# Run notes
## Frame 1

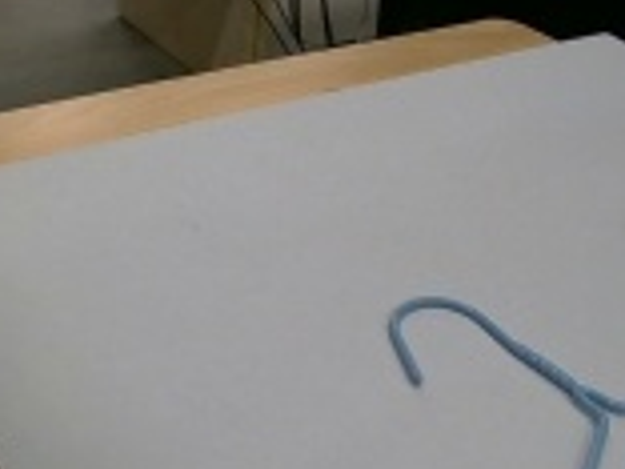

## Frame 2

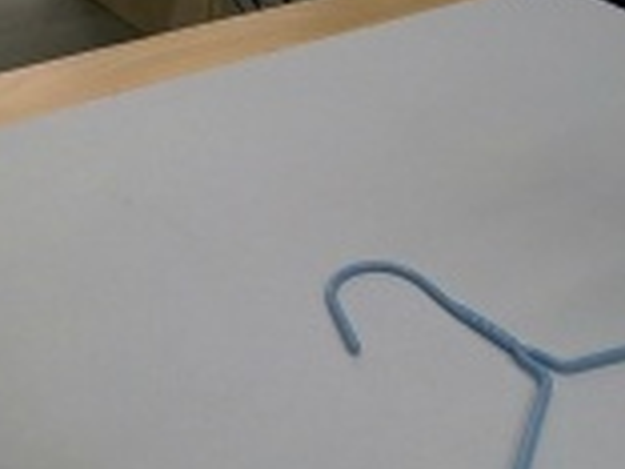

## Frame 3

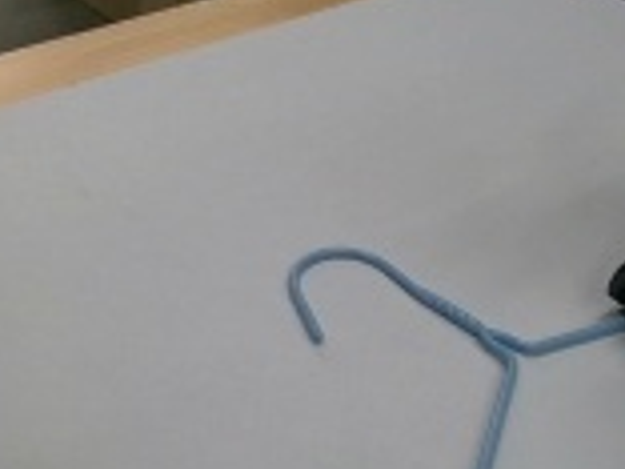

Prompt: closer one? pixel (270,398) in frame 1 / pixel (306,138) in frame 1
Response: pixel (270,398) in frame 1

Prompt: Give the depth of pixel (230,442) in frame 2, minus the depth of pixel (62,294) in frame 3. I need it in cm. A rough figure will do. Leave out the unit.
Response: -5

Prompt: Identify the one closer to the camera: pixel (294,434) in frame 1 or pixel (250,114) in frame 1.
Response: pixel (294,434) in frame 1

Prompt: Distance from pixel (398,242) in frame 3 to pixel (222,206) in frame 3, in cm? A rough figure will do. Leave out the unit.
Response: 8

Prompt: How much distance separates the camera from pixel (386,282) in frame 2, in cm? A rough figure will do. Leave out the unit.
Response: 39

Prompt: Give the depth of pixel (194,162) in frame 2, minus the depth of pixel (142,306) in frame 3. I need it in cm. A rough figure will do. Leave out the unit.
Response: 10

